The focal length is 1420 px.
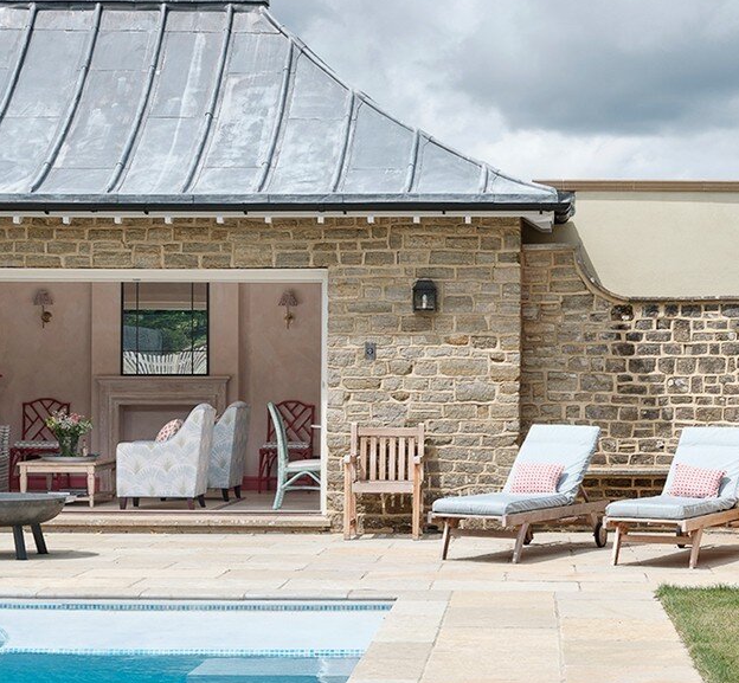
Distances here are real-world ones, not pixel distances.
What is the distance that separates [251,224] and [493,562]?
3775 mm

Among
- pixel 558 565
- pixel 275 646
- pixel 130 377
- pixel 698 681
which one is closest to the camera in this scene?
pixel 698 681

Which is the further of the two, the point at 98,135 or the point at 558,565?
the point at 98,135

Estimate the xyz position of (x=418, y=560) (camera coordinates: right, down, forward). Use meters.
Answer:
(0.37, 1.62, 10.55)

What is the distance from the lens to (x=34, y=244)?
41.1 ft

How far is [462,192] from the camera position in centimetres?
1196

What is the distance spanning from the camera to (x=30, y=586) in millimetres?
9116

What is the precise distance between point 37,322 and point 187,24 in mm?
5399

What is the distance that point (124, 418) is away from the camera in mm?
17770

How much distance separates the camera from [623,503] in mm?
10327

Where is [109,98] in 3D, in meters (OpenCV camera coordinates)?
(-2.45, -2.29, 13.48)

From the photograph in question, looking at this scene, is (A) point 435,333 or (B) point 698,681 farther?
(A) point 435,333

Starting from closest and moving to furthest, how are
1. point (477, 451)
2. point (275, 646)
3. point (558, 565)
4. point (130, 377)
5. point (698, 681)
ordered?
point (698, 681)
point (275, 646)
point (558, 565)
point (477, 451)
point (130, 377)

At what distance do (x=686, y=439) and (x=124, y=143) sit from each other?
5574mm

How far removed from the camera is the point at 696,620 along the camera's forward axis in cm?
765

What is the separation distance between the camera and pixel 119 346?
58.5 feet

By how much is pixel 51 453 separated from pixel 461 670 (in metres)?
11.2

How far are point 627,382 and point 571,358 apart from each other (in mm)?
550

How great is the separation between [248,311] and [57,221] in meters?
5.46

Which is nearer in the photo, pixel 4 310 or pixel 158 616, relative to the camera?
pixel 158 616

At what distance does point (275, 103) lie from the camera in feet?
43.8

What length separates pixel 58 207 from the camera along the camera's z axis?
12.1 metres

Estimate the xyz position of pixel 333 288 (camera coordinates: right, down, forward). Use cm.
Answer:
(-31, -46, 1235)
